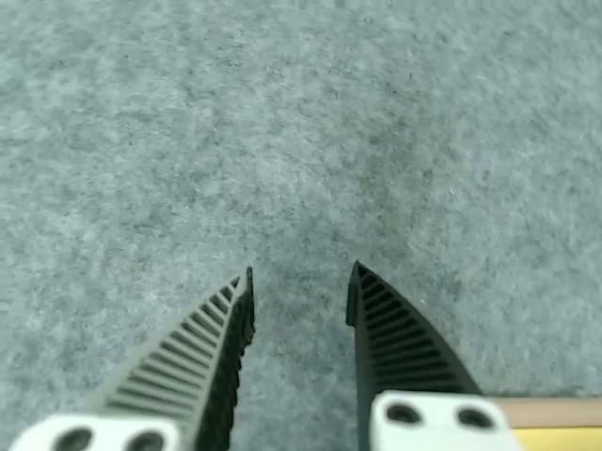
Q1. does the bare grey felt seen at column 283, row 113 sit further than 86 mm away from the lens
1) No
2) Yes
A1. 2

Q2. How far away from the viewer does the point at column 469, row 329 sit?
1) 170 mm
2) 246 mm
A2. 1

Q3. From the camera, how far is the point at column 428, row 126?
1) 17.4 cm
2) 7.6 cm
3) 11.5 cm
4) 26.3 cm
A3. 1

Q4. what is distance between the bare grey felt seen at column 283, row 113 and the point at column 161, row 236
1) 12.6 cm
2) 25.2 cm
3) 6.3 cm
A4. 3

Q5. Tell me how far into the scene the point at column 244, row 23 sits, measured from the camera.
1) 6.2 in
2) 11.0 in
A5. 1

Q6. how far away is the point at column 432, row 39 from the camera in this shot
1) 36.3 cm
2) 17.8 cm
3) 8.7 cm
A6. 2

